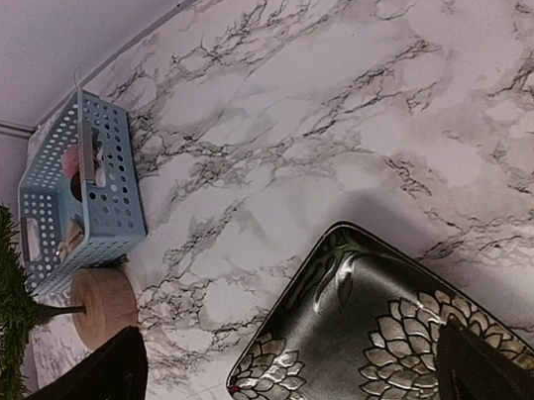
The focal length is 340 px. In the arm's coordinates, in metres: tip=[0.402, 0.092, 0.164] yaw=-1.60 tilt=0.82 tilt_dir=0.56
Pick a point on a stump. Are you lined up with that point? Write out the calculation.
Stump: at (100, 288)
Spot straight below the gripper: (399, 289)
Offset right in the picture ≈ -0.329 m
Offset up in the picture ≈ -0.026 m
Picture right, in the arm's axes = (cos(yaw), sin(yaw)) = (cos(-1.60), sin(-1.60)) = (-0.029, -1.000)
Picture up, in the arm's axes = (-sin(yaw), cos(yaw)) = (1.000, -0.029)
Move = offset right × picture right + offset up × picture up = -0.329 × (-0.029, -1.000) + (-0.026) × (1.000, -0.029) = (-0.016, 0.330) m
Target = tip + move = (0.402, 0.092) + (-0.016, 0.330) = (0.386, 0.422) m
Length of the move = √((-0.016)² + 0.330²) = 0.330 m
Lined up (within 0.02 m)? 0.330 ≥ 0.02, so no
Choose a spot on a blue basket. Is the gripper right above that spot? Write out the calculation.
Blue basket: at (109, 211)
Spot straight below the gripper: (399, 289)
Offset right in the picture ≈ -0.288 m
Offset up in the picture ≈ 0.065 m
Picture right, in the arm's axes = (cos(yaw), sin(yaw)) = (cos(-1.60), sin(-1.60)) = (-0.029, -1.000)
Picture up, in the arm's axes = (-sin(yaw), cos(yaw)) = (1.000, -0.029)
Move = offset right × picture right + offset up × picture up = -0.288 × (-0.029, -1.000) + 0.065 × (1.000, -0.029) = (0.073, 0.286) m
Target = tip + move = (0.402, 0.092) + (0.073, 0.286) = (0.475, 0.378) m
Length of the move = √(0.073² + 0.286²) = 0.295 m
Lined up (within 0.02 m)? 0.295 ≥ 0.02, so no
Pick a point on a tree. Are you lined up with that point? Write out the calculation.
Tree: at (10, 310)
Spot straight below the gripper: (399, 289)
Offset right in the picture ≈ -0.329 m
Offset up in the picture ≈ -0.048 m
Picture right, in the arm's axes = (cos(yaw), sin(yaw)) = (cos(-1.60), sin(-1.60)) = (-0.029, -1.000)
Picture up, in the arm's axes = (-sin(yaw), cos(yaw)) = (1.000, -0.029)
Move = offset right × picture right + offset up × picture up = -0.329 × (-0.029, -1.000) + (-0.048) × (1.000, -0.029) = (-0.038, 0.330) m
Target = tip + move = (0.402, 0.092) + (-0.038, 0.330) = (0.364, 0.422) m
Length of the move = √((-0.038)² + 0.330²) = 0.332 m
Lined up (within 0.02 m)? 0.332 ≥ 0.02, so no
